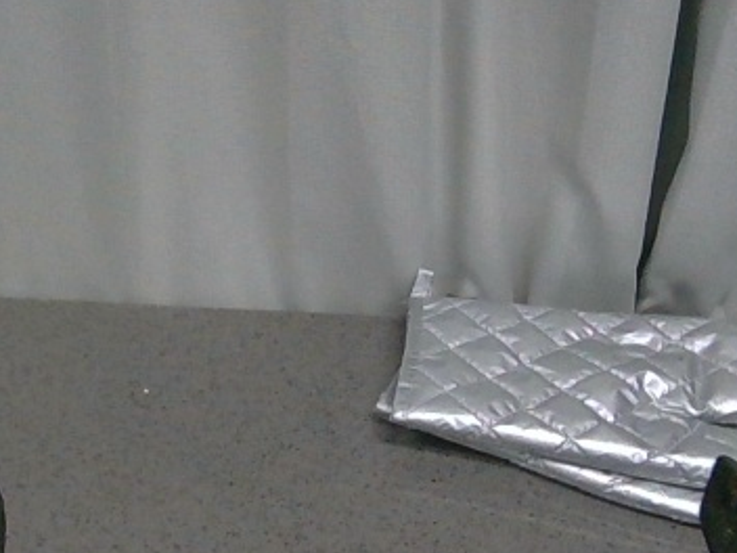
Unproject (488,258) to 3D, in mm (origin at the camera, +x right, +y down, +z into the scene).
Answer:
(89, -13, 647)

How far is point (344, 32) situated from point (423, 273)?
0.603 ft

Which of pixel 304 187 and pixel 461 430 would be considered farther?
pixel 304 187

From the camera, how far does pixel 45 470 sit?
18.76 inches

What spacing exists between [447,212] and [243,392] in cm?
20.3

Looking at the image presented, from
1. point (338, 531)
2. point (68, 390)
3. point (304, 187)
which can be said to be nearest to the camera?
point (338, 531)

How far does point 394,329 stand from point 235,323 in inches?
4.81

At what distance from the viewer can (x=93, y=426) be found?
0.515 m

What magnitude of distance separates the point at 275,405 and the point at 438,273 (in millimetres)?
173

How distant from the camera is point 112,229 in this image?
0.621m

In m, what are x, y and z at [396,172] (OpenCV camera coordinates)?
(0.019, -0.073, 0.610)

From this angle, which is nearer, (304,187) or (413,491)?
(413,491)

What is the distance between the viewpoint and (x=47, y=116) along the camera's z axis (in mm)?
579

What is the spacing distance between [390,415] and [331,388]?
0.074m

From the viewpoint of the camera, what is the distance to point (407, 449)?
0.530 meters

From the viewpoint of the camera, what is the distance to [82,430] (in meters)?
0.512

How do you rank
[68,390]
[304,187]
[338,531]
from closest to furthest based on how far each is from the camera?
[338,531], [68,390], [304,187]

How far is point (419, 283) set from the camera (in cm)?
63.2

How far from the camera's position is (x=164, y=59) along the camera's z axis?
1.855 feet

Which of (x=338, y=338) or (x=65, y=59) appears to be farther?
(x=338, y=338)

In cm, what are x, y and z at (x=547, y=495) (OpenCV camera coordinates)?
(10.7, 13.2, 51.0)

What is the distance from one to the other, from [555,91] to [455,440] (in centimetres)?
24.8

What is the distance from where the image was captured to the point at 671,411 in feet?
1.771
